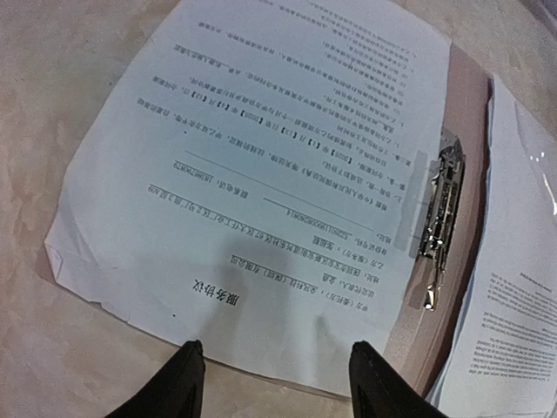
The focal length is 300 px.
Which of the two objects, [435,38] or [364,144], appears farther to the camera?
[435,38]

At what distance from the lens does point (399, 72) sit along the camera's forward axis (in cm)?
20.0

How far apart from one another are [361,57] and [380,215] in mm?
117

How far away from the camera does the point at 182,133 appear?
16.5cm

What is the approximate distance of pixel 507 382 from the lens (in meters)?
0.17

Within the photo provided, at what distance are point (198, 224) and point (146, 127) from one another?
0.07 m

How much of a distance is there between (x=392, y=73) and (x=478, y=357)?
22.4cm

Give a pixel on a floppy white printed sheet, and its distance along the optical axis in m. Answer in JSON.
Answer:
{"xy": [262, 174], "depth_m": 0.168}

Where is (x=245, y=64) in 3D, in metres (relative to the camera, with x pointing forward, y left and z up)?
(0.179, 0.020, 0.092)

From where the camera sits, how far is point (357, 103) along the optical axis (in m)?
0.19

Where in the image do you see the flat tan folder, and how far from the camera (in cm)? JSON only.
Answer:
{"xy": [466, 97], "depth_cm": 21.2}

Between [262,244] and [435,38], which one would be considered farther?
[435,38]

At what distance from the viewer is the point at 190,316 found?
0.15m

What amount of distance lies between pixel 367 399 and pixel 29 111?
0.25 metres

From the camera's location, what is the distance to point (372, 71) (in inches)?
7.69

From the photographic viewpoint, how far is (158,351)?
14.3 cm

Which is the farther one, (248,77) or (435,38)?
(435,38)

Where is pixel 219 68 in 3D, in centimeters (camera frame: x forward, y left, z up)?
(17.6, 3.7, 8.8)

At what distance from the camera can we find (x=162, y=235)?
0.15 metres
